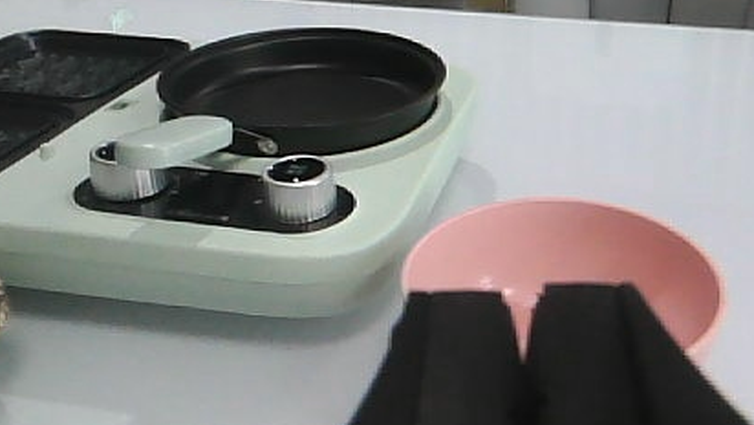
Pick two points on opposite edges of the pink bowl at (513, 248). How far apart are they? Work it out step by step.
True size: about 13.1 cm
Edge pixels: (405, 264), (719, 281)
Apparent size = sqrt((719 - 405)^2 + (281 - 264)^2) = 314 px
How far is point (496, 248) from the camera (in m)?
0.420
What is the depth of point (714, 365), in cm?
41.1
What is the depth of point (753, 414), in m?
0.383
